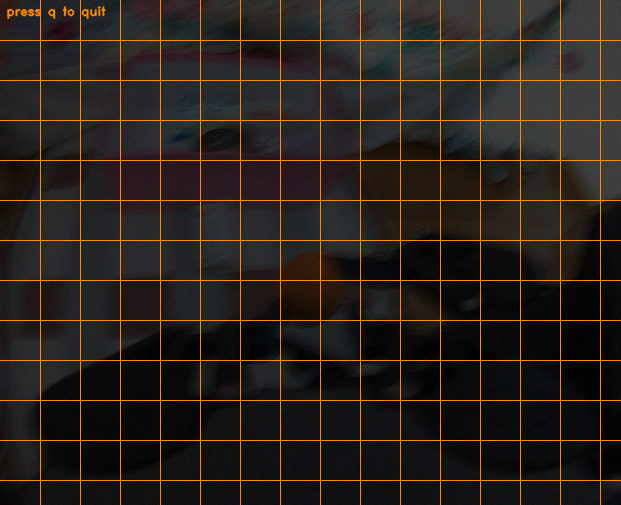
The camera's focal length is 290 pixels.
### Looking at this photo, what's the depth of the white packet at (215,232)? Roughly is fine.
318 millimeters

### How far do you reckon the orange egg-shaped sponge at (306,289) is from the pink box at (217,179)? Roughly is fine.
204 millimeters

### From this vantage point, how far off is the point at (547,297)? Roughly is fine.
109 millimeters

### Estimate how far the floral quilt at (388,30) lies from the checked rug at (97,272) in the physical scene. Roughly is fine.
528 millimeters

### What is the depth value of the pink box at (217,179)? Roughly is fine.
303 millimeters

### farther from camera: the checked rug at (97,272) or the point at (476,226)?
the point at (476,226)

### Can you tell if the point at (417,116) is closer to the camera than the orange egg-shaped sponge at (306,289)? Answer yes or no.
no

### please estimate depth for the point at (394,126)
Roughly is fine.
511 millimeters

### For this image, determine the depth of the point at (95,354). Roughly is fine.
216 millimeters

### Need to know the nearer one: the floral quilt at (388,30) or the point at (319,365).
the point at (319,365)

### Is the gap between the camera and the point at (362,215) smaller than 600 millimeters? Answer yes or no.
yes

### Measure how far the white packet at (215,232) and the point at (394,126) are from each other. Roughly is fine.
390 millimeters

